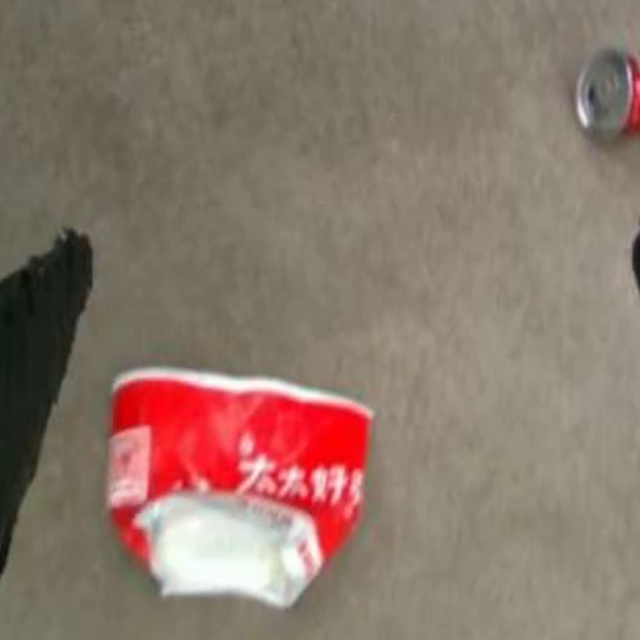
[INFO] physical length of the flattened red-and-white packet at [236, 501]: 0.144 meters
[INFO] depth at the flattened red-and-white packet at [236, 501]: 0.373 meters
